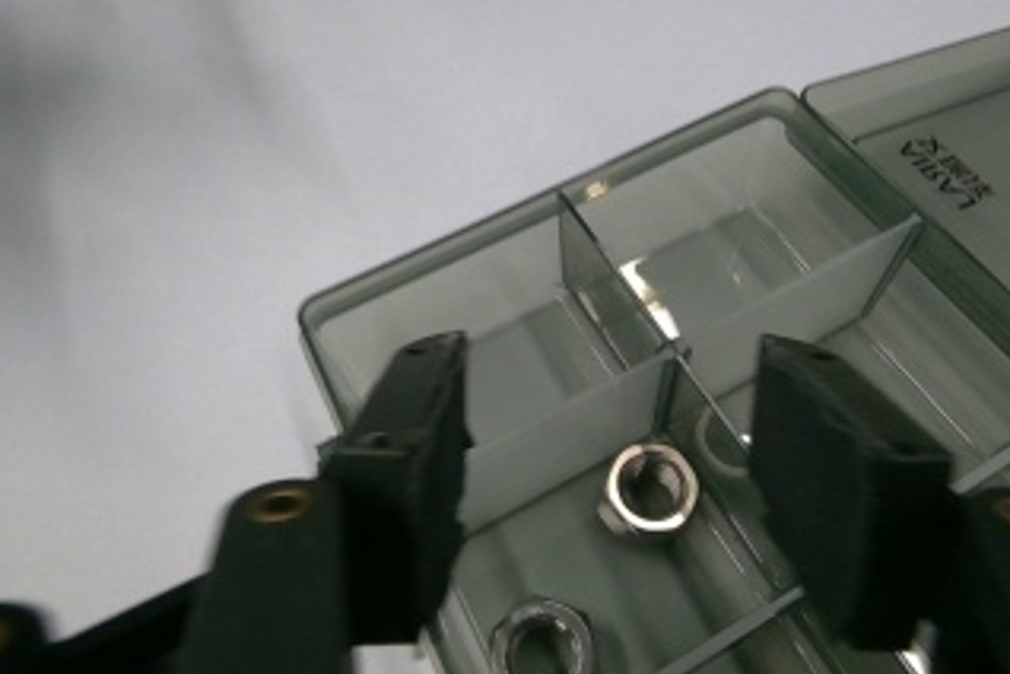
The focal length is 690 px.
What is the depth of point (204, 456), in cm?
17.7
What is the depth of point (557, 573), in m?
0.154
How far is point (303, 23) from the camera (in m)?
0.267
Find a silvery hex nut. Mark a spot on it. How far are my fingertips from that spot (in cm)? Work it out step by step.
Where the fingertips would meet: pixel (596, 373), depth ≈ 11.2 cm
Silvery hex nut: pixel (544, 615), depth ≈ 14.2 cm
Ahead = object depth - fingertip depth = 14.2 - 11.2 = 3.0 cm
Right of the fingertips ≈ -0.8 cm
Down from the fingertips ≈ 5.2 cm
Straight-line distance = √(ahead² + right² + down²) = √(3.0² + (-0.8)² + 5.2²) = 6.1 cm
